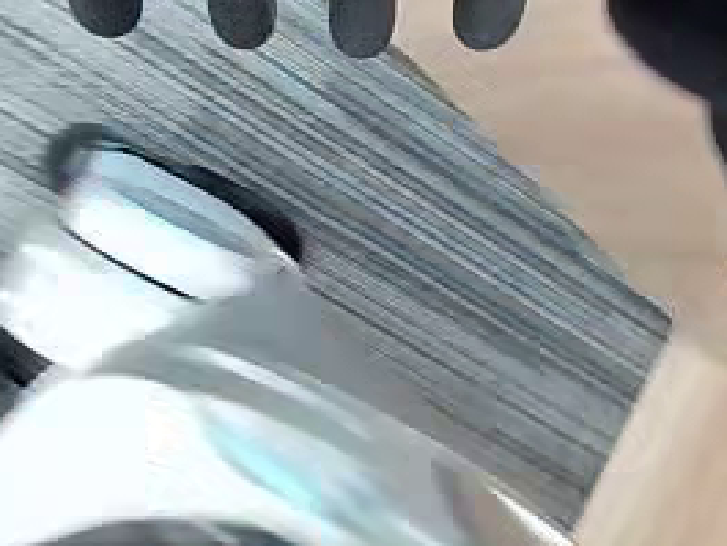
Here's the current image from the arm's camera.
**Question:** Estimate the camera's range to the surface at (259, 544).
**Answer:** 17.7 cm.

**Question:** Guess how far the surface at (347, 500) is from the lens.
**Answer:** 18.3 cm.

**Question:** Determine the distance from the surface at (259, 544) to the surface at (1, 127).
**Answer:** 47.0 cm.

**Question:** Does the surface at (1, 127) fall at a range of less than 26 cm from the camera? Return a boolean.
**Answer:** False

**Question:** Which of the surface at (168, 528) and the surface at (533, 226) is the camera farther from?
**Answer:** The surface at (533, 226).

